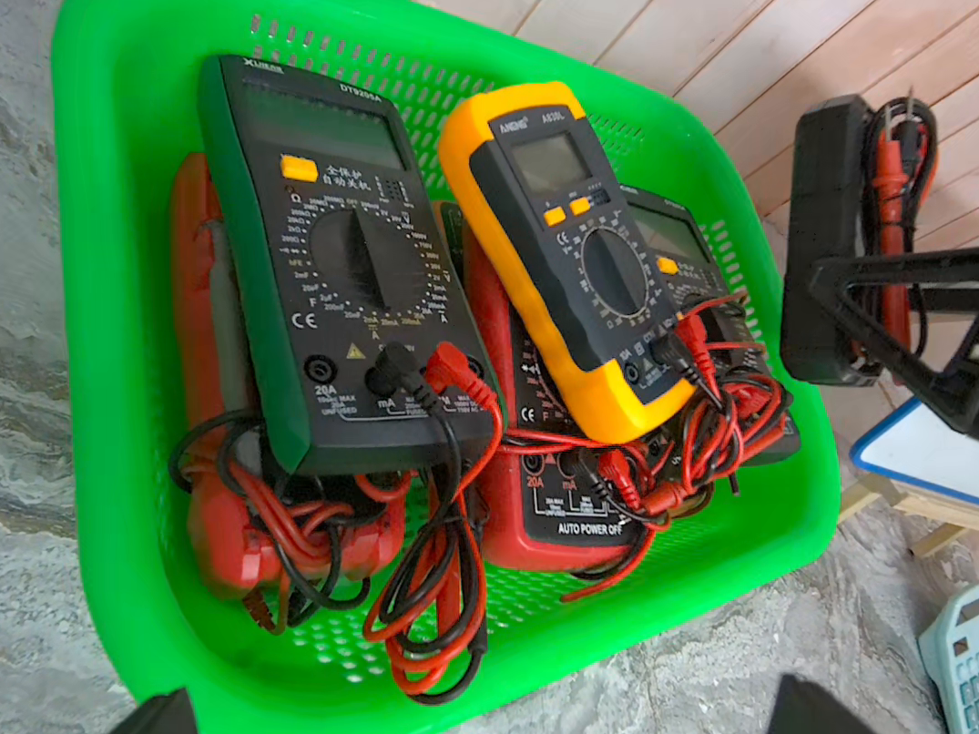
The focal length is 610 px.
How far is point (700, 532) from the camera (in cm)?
33.3
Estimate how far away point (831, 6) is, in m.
0.448
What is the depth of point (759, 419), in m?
0.264
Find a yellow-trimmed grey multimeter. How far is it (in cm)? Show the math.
Pixel: (520, 152)
Edge pixels: (487, 93), (657, 425)
Size in pixels = sqrt((657 - 487)^2 + (425 - 93)^2) = 373 px
True size: about 13.7 cm
Depth = focal length * true size / size in pixels = 610 * 13.7 / 373 = 22.4 cm
